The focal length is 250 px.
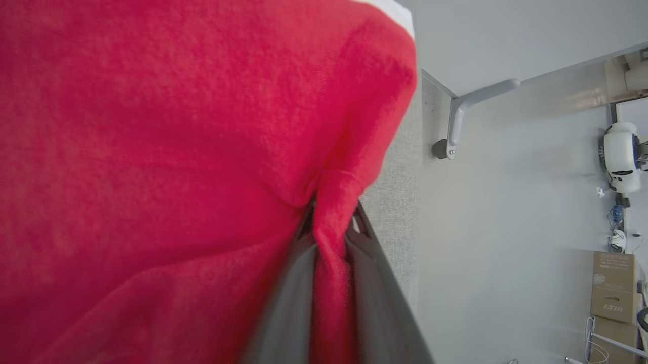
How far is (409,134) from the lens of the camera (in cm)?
20.5
